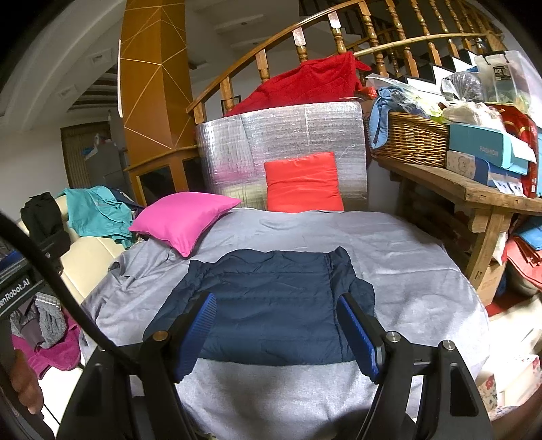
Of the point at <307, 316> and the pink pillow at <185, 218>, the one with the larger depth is the pink pillow at <185, 218>.
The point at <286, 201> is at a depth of 1051 mm.
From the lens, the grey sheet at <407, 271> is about 488 mm away.
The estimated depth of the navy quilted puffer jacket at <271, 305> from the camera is 397 mm.
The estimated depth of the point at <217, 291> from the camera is 451 mm.
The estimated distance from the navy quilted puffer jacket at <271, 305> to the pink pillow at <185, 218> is 543 mm.
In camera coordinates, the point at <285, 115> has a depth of 1013 mm.
